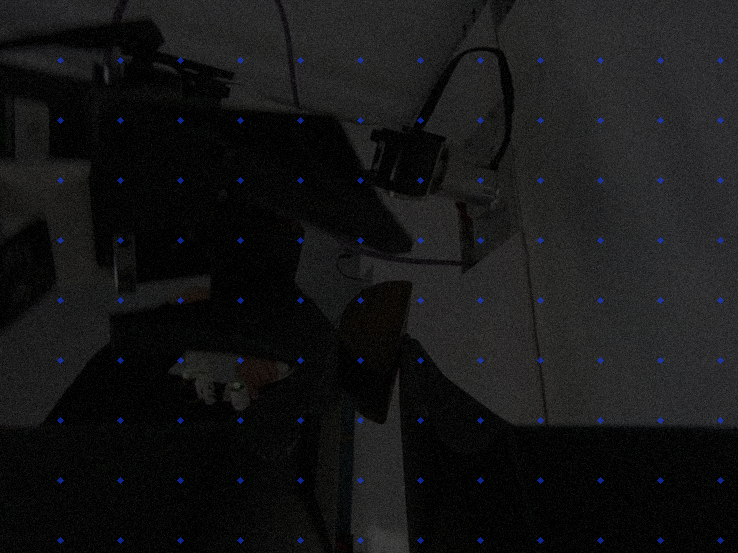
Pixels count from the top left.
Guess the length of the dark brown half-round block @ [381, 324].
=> In the real world, the longest dimension of the dark brown half-round block @ [381, 324] is about 3.8 cm.
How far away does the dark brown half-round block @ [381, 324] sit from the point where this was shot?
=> The camera is separated from the dark brown half-round block @ [381, 324] by 13.0 cm.
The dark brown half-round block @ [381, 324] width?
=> The true width of the dark brown half-round block @ [381, 324] is 1.8 cm.
